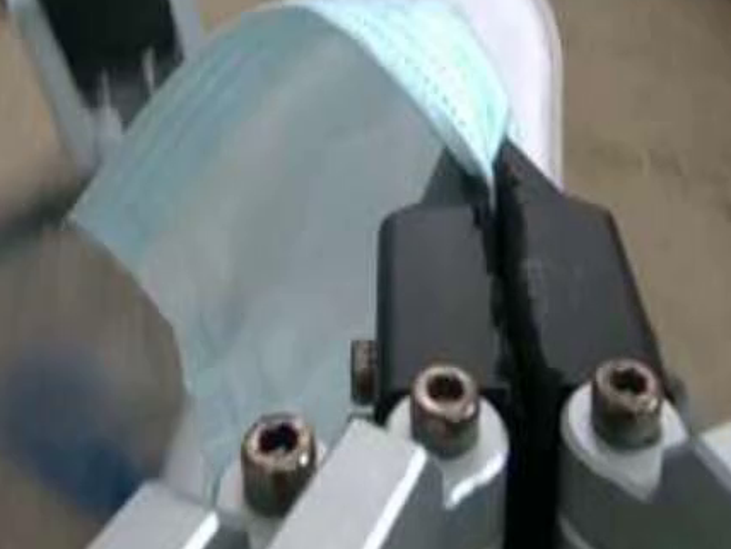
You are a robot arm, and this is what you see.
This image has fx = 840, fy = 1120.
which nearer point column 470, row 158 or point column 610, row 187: point column 470, row 158
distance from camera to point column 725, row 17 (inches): 65.8
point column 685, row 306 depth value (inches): 39.5
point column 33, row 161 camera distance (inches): 31.1
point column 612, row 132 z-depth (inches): 47.6
